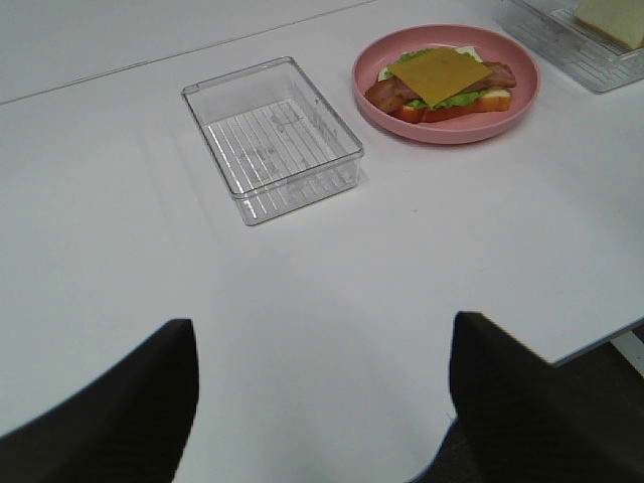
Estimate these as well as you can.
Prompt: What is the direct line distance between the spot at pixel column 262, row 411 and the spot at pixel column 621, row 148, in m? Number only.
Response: 0.439

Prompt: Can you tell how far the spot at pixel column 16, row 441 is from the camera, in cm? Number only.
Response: 7.0

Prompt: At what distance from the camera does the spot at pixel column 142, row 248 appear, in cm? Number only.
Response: 46.6

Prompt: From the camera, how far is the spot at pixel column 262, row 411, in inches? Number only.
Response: 14.1

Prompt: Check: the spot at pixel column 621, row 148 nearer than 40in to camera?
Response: yes

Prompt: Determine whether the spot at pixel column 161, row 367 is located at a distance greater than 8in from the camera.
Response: no

